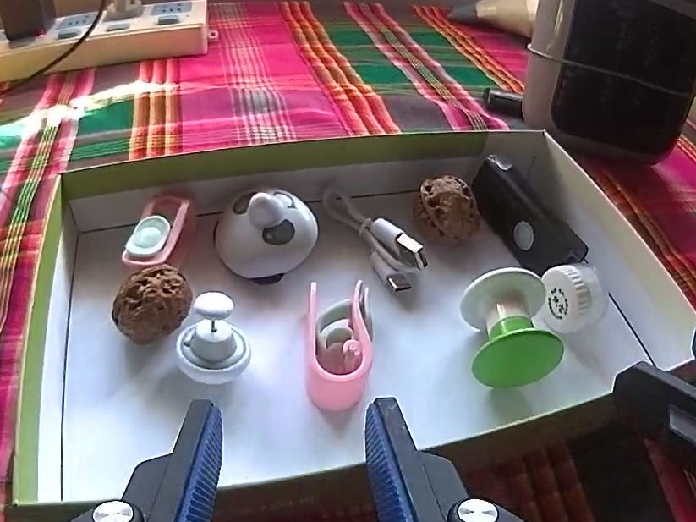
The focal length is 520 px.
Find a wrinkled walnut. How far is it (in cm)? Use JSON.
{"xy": [152, 303], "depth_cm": 17.3}
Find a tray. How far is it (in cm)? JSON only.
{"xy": [101, 402], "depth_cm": 16.9}
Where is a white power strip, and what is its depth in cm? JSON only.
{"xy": [171, 28], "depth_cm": 35.5}
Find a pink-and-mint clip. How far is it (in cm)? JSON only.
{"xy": [340, 353], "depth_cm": 17.3}
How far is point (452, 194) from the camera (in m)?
0.212
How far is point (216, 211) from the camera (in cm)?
23.5
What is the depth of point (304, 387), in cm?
17.8
